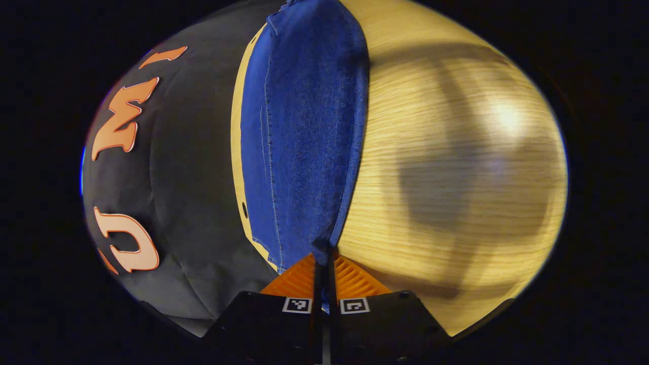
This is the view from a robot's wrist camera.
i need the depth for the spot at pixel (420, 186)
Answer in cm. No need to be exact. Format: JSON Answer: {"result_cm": 7}
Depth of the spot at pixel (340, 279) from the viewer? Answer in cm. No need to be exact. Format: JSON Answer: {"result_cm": 9}
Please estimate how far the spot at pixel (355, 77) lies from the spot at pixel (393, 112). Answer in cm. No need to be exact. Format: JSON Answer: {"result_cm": 4}
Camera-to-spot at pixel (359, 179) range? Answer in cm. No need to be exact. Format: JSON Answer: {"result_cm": 10}
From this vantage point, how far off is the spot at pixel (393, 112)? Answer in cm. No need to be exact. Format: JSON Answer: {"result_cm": 7}
